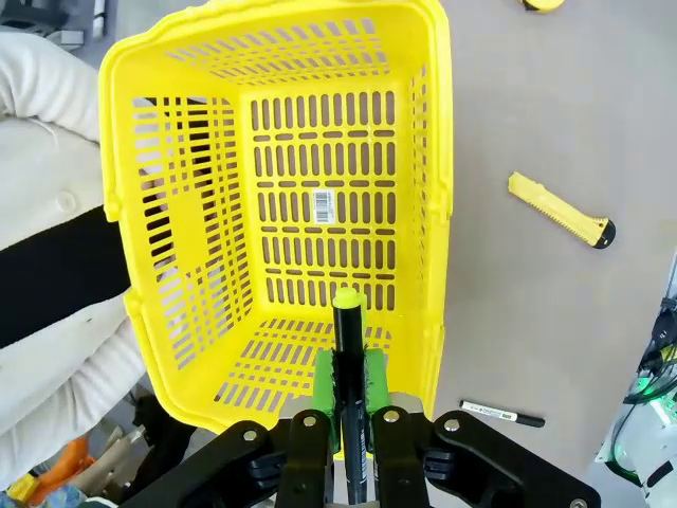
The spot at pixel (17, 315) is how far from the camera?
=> 0.267 m.
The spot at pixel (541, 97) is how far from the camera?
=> 0.336 m.
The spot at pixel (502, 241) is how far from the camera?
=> 0.398 m.
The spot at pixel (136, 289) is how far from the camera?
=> 0.299 m.
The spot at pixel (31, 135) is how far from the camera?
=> 0.287 m.
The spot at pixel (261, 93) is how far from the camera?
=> 0.394 m.
